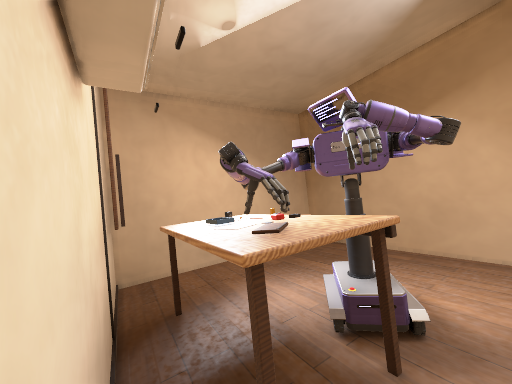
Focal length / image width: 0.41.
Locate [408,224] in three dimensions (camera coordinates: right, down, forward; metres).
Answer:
(2.061, 0.439, 2.988)

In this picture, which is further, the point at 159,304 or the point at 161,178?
the point at 161,178

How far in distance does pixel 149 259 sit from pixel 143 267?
11.7 centimetres

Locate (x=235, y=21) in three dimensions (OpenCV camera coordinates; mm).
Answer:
(-191, -1588, 2058)

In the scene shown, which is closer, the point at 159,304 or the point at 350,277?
the point at 350,277

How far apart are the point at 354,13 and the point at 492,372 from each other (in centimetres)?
278.1

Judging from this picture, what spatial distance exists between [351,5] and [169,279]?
3.612m

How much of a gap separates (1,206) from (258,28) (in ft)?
8.317

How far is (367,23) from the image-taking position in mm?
2260

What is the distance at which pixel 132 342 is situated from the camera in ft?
5.245

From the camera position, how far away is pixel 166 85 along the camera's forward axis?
9.866 feet

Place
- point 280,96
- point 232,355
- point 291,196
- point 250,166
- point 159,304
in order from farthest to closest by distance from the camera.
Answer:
point 291,196 → point 280,96 → point 159,304 → point 232,355 → point 250,166

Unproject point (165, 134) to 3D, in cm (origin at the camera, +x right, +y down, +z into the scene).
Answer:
(-130.6, -83.0, 319.0)

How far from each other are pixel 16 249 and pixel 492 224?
3.450 metres

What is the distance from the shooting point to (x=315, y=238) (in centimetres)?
79.1

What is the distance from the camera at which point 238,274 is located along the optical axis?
2.829m

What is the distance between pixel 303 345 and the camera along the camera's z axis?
1.375 metres

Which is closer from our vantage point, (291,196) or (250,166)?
(250,166)

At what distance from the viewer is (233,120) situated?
3792 millimetres

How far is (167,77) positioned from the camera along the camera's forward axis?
2.826m

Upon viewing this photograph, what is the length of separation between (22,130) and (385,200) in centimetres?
366.4

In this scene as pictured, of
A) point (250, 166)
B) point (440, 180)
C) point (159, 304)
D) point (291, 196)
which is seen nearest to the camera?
point (250, 166)

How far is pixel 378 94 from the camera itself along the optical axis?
3196 mm
